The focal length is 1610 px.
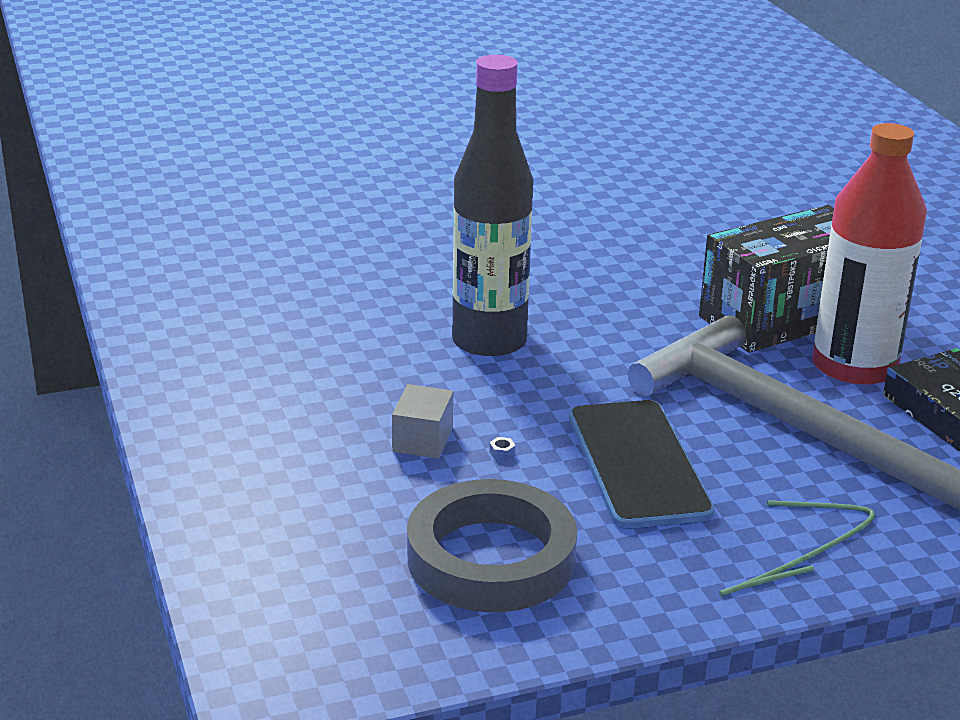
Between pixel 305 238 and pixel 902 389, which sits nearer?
pixel 902 389

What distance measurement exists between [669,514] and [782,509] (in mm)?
82

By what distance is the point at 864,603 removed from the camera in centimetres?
100.9

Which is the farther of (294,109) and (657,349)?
(294,109)

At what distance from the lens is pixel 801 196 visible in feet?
5.012

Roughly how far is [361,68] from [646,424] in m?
0.774

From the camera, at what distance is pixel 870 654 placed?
230.2cm

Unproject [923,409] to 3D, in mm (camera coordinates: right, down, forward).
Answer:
(326, 36, 1182)

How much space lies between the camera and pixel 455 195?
121.4cm

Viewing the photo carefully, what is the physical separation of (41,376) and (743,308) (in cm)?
185.3

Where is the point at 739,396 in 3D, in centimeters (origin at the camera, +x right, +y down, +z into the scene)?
(19.4, 2.7, 120.1)

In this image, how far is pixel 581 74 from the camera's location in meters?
1.793

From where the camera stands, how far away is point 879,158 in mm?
1166

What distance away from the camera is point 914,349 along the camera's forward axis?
1.283 m

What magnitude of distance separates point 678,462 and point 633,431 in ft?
0.157

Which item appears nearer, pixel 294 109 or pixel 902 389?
pixel 902 389

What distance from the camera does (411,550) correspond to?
39.93 inches
